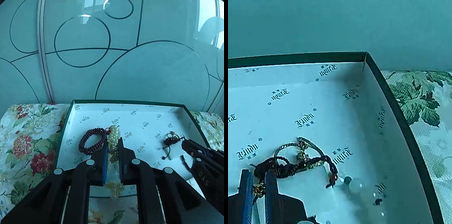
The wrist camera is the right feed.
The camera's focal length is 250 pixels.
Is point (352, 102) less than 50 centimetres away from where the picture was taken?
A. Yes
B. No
A.

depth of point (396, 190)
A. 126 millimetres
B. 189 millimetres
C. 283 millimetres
B.

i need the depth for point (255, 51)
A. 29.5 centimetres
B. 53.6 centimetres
A.

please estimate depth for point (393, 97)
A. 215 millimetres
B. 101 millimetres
A.

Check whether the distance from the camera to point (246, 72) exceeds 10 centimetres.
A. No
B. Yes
B.

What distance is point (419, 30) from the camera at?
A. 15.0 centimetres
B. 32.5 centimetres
B.

